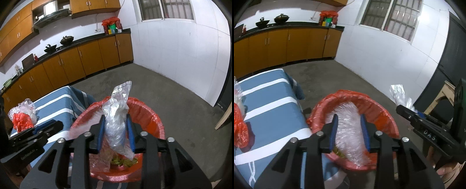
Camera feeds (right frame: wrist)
range to the spot at <313, 102> (mm) ... 903
camera range to the red liner @ <379, 107> (mm) ... 348
sensor-to-spot at <388, 59> distance (mm) ... 1206
sensor-to-spot at <360, 98> distance (mm) ... 356
the spot at <321, 110> or the spot at <344, 100> in front ... spot at <321, 110>
